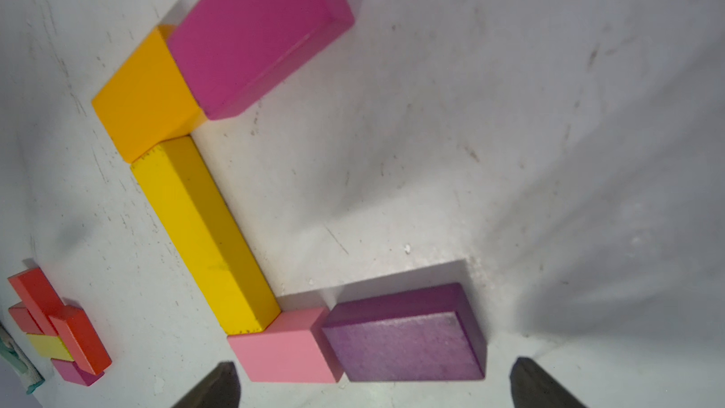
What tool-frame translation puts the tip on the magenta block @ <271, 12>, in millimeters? 29 to the left, 95 up and 36 forward
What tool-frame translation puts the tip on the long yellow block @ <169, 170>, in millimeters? 87 to the left, 43 up and 57 forward
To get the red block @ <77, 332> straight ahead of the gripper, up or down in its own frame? down
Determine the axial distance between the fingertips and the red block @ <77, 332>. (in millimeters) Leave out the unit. 125
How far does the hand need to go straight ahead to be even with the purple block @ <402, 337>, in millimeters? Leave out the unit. 16
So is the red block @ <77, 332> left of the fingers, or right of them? left
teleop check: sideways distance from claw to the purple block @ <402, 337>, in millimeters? 11 to the right
